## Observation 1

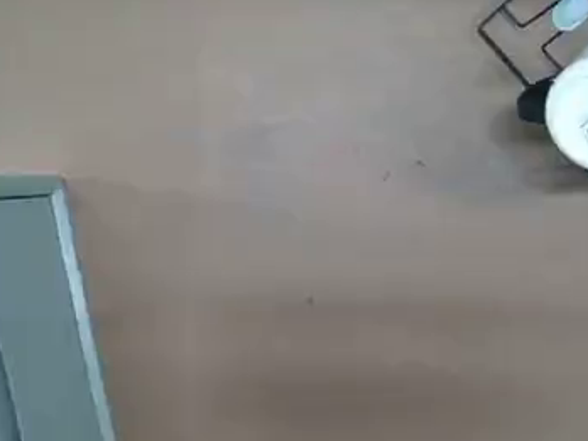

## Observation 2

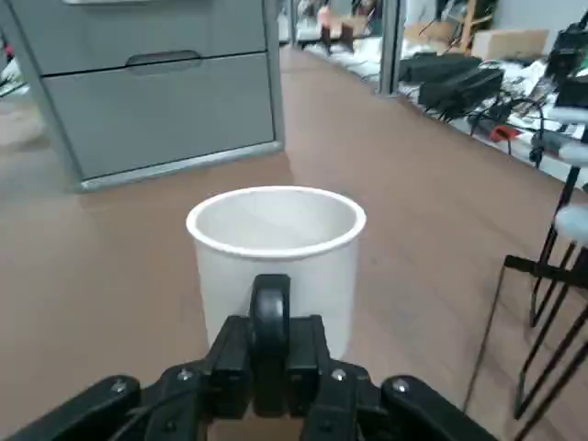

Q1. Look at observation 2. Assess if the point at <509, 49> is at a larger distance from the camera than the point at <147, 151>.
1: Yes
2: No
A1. 1

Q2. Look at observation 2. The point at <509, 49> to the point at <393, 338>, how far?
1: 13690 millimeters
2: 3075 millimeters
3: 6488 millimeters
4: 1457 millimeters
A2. 4

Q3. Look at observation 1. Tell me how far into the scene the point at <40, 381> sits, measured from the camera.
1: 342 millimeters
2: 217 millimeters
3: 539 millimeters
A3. 3

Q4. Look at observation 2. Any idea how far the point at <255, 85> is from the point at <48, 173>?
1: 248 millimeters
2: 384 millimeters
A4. 2

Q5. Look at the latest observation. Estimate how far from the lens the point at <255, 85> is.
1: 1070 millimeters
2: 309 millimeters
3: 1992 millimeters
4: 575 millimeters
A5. 4

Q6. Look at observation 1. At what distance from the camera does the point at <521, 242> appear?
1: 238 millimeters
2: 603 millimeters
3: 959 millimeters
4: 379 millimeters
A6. 2

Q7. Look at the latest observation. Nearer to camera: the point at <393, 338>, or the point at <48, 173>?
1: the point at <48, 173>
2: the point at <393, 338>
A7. 2

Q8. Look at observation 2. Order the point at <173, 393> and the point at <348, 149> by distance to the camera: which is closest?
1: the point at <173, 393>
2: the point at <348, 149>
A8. 1

